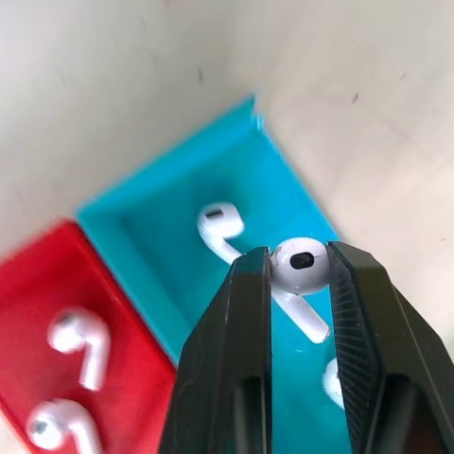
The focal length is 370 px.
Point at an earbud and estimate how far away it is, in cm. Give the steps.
Pixel: (78, 330)
Edge pixels: (61, 313), (105, 370)
Span in the image = sqrt((105 - 61)^2 + (370 - 313)^2) = 72 px
Real span ≈ 2.9 cm
Depth = focal length * real span / span in the image = 370 * 2.9 / 72 = 14.9 cm
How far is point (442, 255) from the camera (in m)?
0.175
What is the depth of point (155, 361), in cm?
15.1
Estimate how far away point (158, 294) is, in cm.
15.0
